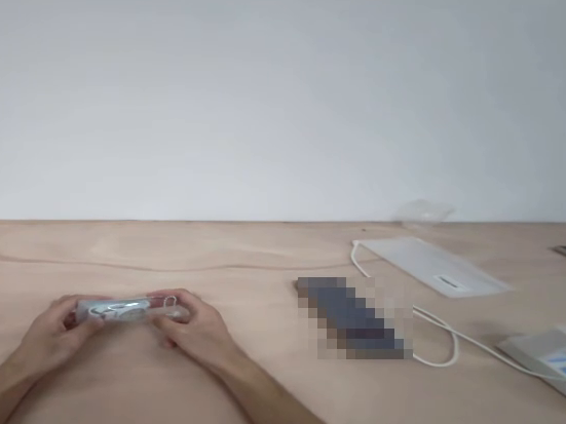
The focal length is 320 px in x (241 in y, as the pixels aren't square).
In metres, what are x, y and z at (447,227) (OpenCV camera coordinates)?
(0.340, 0.058, 0.994)

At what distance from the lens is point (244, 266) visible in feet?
1.888

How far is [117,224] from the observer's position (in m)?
0.589

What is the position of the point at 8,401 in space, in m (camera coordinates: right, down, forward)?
(-0.225, 0.226, 0.199)

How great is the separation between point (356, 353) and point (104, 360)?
309mm

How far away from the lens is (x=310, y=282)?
22.94 inches

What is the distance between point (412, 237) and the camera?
0.884 m

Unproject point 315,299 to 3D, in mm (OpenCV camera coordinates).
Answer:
(49, 178, 560)

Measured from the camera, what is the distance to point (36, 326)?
25.9 cm

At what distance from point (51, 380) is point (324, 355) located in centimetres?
32.8

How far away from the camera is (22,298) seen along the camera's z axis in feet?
1.104

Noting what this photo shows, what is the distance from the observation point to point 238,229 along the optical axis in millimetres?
710

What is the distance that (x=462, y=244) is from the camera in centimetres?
90.1

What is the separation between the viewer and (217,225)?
2.314ft

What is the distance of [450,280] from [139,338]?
1.890 feet
